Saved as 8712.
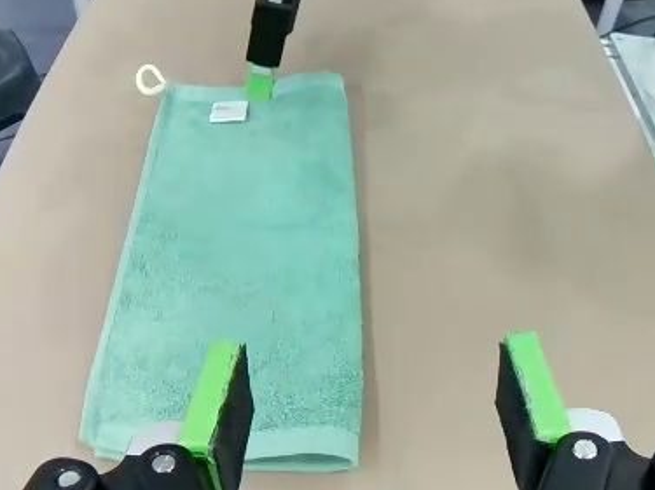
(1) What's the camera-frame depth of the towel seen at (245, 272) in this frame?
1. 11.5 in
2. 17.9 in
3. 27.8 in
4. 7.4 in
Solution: 2. 17.9 in
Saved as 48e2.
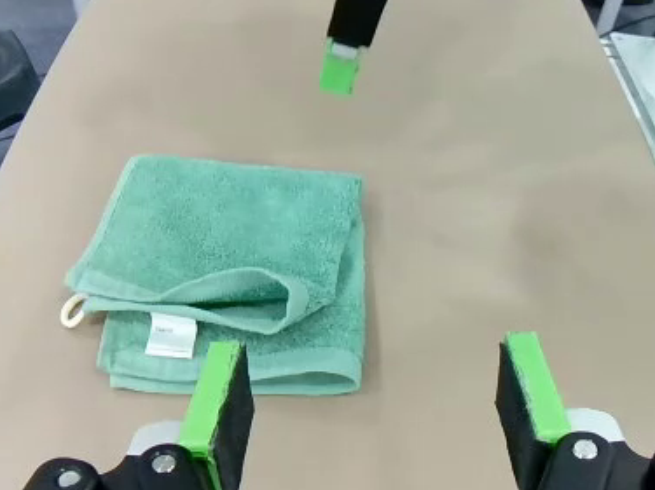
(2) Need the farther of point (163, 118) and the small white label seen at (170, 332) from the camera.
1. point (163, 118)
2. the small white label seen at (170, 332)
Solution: 1. point (163, 118)
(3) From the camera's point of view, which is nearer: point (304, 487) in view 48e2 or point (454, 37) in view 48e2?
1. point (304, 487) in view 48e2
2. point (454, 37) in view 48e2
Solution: 1. point (304, 487) in view 48e2
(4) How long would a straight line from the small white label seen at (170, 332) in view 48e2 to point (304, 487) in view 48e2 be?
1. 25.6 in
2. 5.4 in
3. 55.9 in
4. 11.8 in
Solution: 2. 5.4 in
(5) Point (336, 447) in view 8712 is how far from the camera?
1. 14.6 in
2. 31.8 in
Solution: 1. 14.6 in
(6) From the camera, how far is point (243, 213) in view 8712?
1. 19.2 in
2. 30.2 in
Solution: 1. 19.2 in
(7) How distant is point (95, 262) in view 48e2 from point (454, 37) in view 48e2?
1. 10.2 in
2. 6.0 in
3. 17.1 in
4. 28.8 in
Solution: 3. 17.1 in
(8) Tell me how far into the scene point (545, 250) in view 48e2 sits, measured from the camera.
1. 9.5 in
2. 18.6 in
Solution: 2. 18.6 in
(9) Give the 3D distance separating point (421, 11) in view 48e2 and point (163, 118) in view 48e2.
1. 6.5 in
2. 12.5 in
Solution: 2. 12.5 in
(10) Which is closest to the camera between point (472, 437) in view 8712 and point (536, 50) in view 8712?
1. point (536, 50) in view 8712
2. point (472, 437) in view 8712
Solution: 2. point (472, 437) in view 8712
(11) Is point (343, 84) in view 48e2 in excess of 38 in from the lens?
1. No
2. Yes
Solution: 1. No
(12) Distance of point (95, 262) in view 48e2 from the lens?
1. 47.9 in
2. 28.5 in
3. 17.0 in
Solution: 3. 17.0 in
